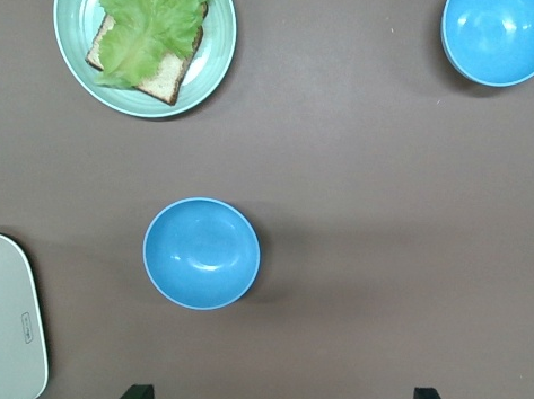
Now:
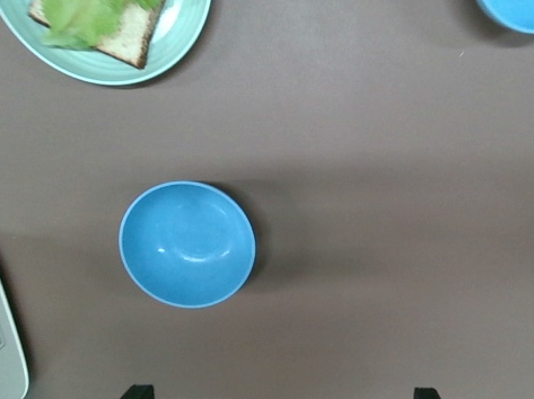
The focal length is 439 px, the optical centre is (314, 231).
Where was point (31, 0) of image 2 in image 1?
[89, 49]
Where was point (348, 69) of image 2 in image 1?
[343, 111]
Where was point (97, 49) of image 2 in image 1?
[138, 88]
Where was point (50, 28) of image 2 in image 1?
[102, 71]
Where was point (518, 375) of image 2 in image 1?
[495, 390]
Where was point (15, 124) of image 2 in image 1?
[62, 147]
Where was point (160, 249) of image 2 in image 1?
[176, 257]
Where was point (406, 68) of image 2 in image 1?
[392, 111]
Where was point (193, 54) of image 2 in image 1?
[216, 95]
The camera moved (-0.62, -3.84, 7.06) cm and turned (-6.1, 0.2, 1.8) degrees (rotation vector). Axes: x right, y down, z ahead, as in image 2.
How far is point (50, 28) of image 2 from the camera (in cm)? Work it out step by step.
Match in image 1: (102, 71)
Lens distortion: small
Without the rotation = (102, 71) rotated by (6.1, -0.2, -1.8) degrees = (84, 23)
Shift in x = 84 − 50 = 34 px
Pixels from centre = 84 − 314 = -230 px
Depth = (focal length × move right − pixels from centre × move ahead) ÷ shift = (439 × (-0.62) − (-230) × 7.06) ÷ 34 = (-272.18 − (-1623.8)) ÷ 34 = 1351.62 ÷ 34 = 39.8 cm
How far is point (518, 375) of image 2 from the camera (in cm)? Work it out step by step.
Match in image 1: (495, 390)
Lens distortion: small
Without the rotation = (495, 390) rotated by (6.1, -0.2, -1.8) degrees = (492, 333)
Shift in y = 333 − 375 = -42 px
Pixels from centre = 333 − 231 = 102 px
Depth = (focal length × move down − pixels from centre × move ahead) ÷ shift = (439 × (-3.84) − 102 × 7.06) ÷ (-42) = (-1685.76 − 720.12) ÷ (-42) = -2405.88 ÷ (-42) = 57.3 cm
